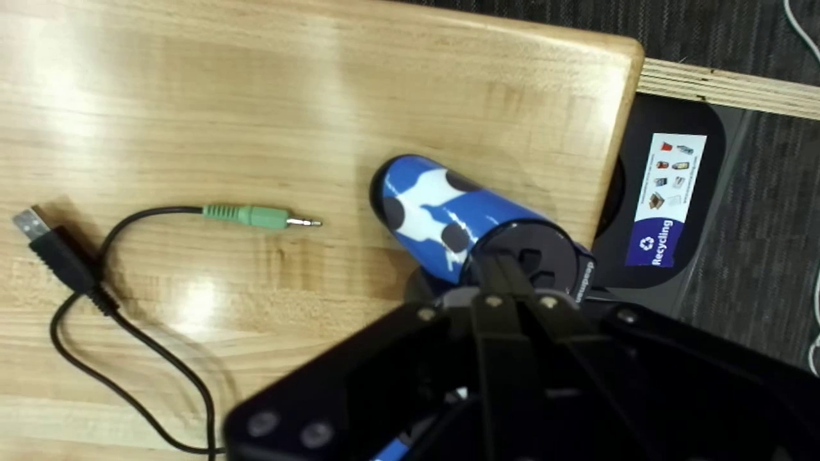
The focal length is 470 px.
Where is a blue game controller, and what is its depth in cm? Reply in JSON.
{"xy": [476, 221], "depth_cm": 16.8}
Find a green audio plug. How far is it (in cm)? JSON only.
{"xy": [247, 216], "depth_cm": 20.4}
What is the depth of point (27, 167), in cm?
20.6
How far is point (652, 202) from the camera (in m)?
0.708
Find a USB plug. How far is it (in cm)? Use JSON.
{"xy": [63, 260], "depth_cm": 20.5}
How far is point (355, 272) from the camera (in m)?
0.224
